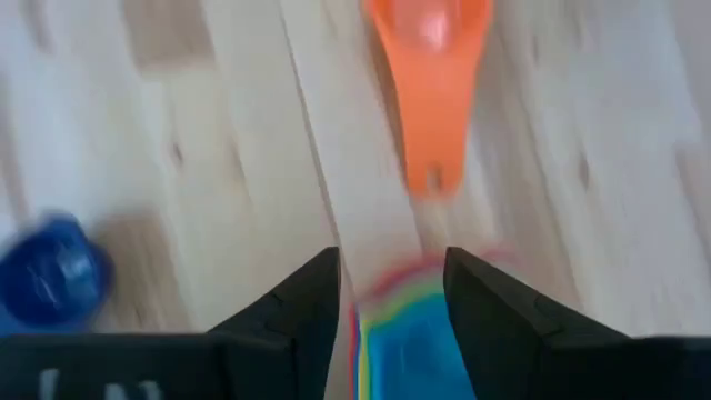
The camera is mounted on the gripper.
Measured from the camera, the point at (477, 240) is twenty centimetres away.
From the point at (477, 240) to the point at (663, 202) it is eleven centimetres.
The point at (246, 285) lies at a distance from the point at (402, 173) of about eleven centimetres.
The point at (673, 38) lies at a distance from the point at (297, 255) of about twenty-five centimetres.
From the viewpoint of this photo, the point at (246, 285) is twenty centimetres away.
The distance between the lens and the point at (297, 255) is twenty centimetres.
